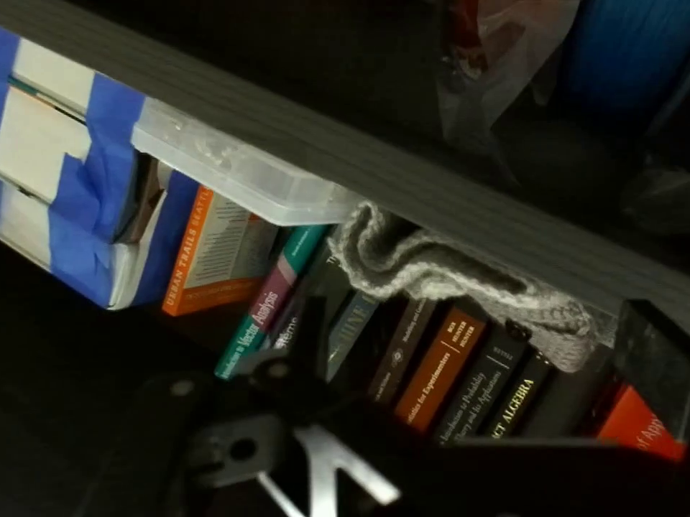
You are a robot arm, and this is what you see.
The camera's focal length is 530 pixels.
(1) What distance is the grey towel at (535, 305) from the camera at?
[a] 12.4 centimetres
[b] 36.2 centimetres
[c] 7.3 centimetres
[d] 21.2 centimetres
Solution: [d] 21.2 centimetres
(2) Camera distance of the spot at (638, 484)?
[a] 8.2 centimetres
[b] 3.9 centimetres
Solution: [a] 8.2 centimetres
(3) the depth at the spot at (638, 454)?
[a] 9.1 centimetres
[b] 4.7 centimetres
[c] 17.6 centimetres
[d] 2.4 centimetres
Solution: [a] 9.1 centimetres
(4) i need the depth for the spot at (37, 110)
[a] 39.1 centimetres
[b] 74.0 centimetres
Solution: [a] 39.1 centimetres
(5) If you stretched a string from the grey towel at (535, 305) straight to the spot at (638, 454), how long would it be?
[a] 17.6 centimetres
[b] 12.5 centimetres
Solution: [b] 12.5 centimetres
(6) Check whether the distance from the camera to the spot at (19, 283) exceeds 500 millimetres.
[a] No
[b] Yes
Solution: [b] Yes
